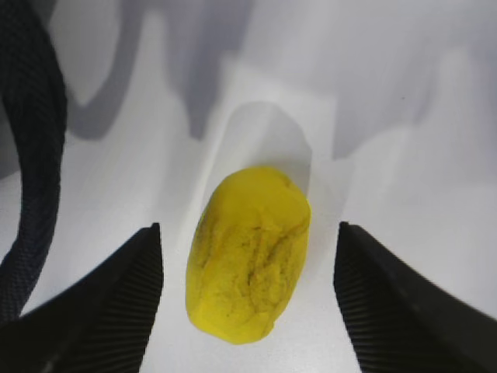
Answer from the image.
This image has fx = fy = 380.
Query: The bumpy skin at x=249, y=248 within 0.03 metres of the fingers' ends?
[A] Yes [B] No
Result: A
